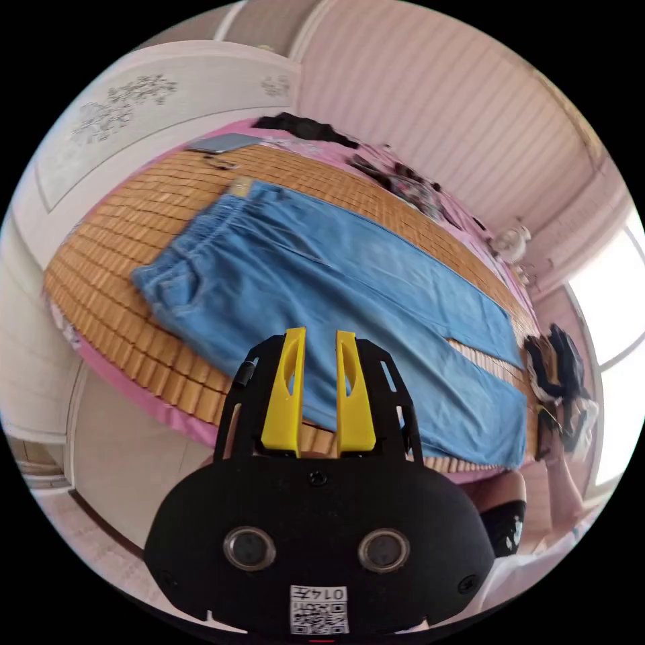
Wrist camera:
### So how far is the point at (x=240, y=279) from the point at (x=479, y=273) in centimeters? No need to be exact.
78 cm

### The point at (x=465, y=337) or the point at (x=240, y=279), farther from camera?
The point at (x=465, y=337)

### Estimate the distance from the camera to the point at (x=479, y=273). (in centimeters) No need to be exact.
55 cm

### Find the depth of the point at (x=166, y=254). (in centimeters) No need to be exact.
21 cm

### Is the point at (x=354, y=300) in front of the point at (x=455, y=318), as seen from the camera?
Yes

### How far apart, point to point, are the point at (x=470, y=449) and the point at (x=354, y=300) in centimeters? No need to be exact.
35 cm

